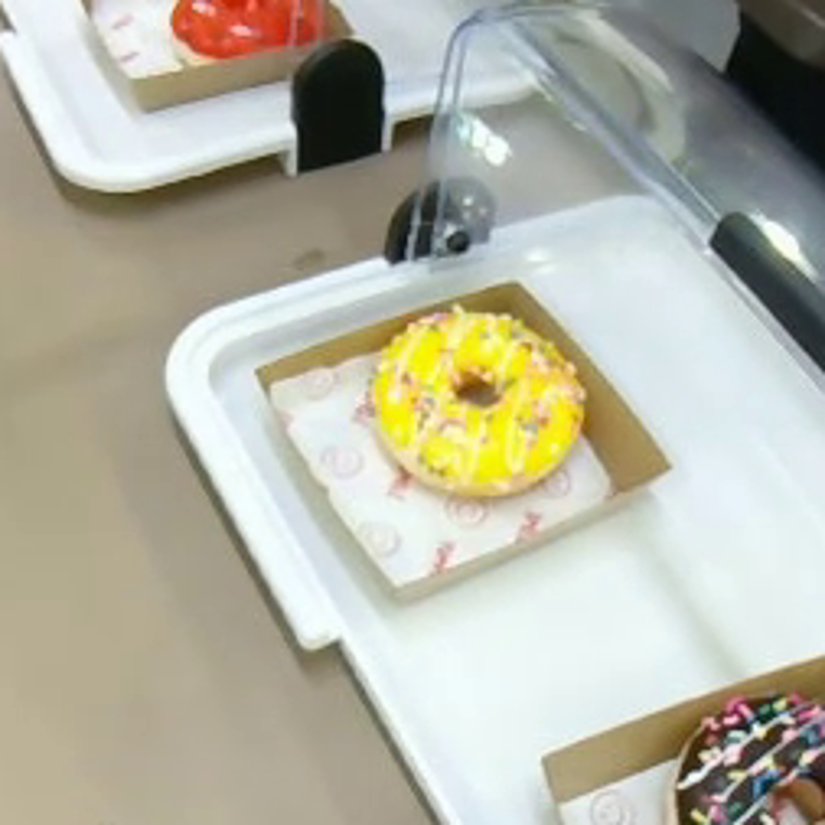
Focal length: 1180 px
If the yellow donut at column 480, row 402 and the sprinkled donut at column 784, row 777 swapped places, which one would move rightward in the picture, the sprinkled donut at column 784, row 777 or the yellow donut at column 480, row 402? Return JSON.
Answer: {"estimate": "the yellow donut"}
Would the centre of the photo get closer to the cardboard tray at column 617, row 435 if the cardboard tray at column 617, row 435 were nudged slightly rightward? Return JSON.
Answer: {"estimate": "no"}
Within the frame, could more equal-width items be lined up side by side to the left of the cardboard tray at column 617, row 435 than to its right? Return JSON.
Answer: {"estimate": "yes"}
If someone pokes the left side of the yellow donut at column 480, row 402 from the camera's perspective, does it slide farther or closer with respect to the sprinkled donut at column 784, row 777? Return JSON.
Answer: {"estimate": "closer"}
